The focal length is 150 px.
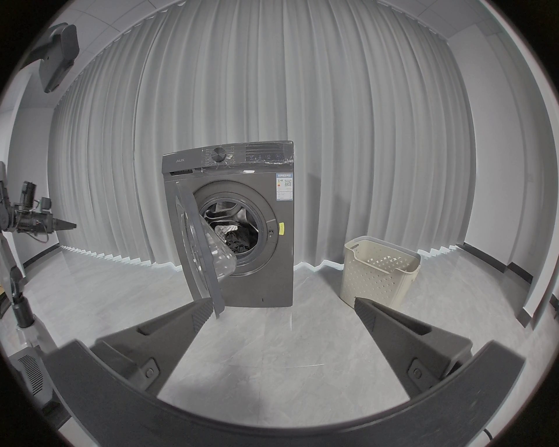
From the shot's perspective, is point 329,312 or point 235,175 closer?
point 235,175

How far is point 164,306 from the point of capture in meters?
0.727

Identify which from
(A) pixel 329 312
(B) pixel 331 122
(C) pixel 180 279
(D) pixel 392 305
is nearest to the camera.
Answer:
(D) pixel 392 305

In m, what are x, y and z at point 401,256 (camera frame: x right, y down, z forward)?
(0.672, 0.180, 0.682)

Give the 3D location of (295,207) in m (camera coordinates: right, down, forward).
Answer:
(0.112, -0.115, 1.073)

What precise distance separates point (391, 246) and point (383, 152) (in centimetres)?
67.2

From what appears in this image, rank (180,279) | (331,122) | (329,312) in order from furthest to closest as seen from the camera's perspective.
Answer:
(180,279) → (331,122) → (329,312)

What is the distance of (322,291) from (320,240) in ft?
1.247

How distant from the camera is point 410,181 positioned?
953mm

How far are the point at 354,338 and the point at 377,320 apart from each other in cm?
75.6

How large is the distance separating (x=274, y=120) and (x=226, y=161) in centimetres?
57.3

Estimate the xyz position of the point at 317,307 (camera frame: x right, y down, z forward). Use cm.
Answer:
(21.5, 48.1, 78.9)

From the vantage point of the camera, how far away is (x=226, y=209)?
35.79 inches

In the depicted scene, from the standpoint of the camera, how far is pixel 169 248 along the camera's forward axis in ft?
3.570

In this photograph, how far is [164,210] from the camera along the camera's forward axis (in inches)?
39.43

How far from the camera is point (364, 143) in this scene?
0.902 metres

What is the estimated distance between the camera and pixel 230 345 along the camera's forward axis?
22.08 inches

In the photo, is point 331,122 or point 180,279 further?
point 180,279

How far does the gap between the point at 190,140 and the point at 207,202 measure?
72.9cm

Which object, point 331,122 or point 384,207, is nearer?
point 331,122

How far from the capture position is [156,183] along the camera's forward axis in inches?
36.53

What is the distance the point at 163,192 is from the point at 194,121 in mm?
583

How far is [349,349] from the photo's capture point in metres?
0.515
